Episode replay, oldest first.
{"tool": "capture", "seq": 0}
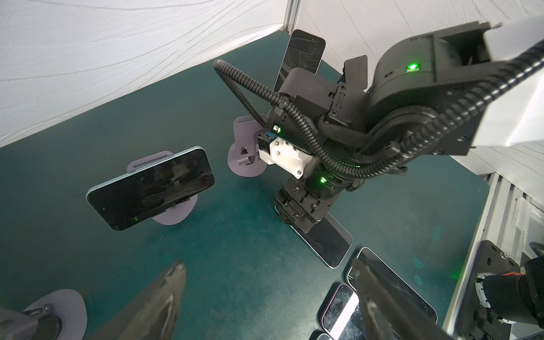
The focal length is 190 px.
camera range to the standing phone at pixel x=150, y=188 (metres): 0.260
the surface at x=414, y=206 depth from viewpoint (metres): 0.409
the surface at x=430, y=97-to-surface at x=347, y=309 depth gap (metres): 0.186
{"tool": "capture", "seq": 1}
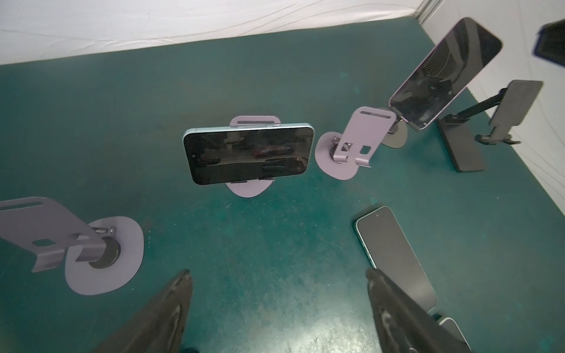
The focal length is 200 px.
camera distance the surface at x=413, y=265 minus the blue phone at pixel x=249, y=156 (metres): 0.070
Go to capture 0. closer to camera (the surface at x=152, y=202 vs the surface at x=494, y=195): surface at x=152, y=202
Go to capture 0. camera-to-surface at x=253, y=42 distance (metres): 0.597
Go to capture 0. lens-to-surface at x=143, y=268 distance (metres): 0.291
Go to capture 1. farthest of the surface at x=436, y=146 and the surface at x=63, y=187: surface at x=436, y=146
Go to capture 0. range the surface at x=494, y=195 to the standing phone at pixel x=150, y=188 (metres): 0.727
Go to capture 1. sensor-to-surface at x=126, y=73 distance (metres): 0.339
